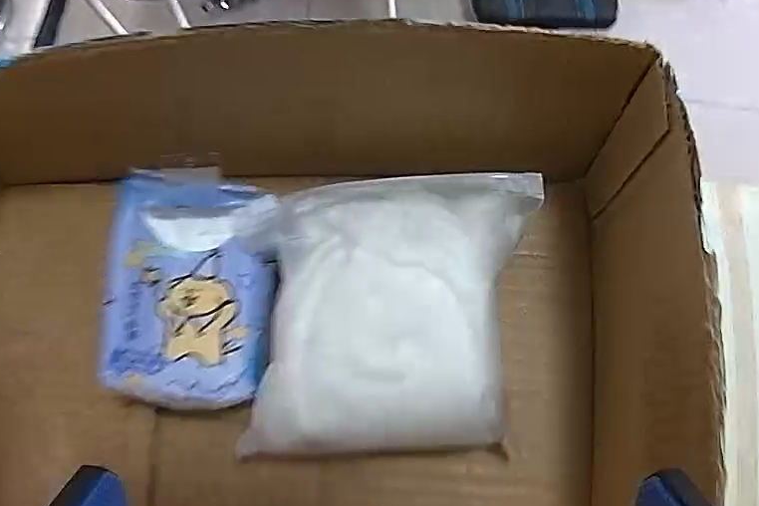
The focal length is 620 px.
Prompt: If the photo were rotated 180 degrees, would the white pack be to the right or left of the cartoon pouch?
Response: left

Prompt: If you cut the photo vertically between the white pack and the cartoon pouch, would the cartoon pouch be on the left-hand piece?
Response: yes

